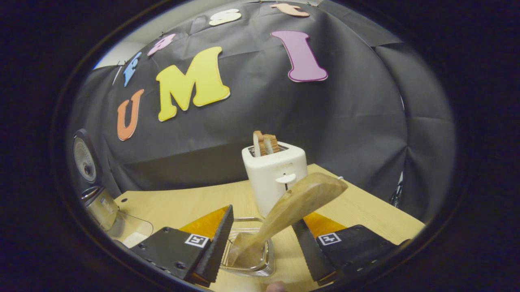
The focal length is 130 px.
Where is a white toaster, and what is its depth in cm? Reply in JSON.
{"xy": [275, 174], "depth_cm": 23.9}
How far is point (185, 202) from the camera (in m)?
0.394
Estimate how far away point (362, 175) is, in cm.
43.8
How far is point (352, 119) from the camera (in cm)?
42.8
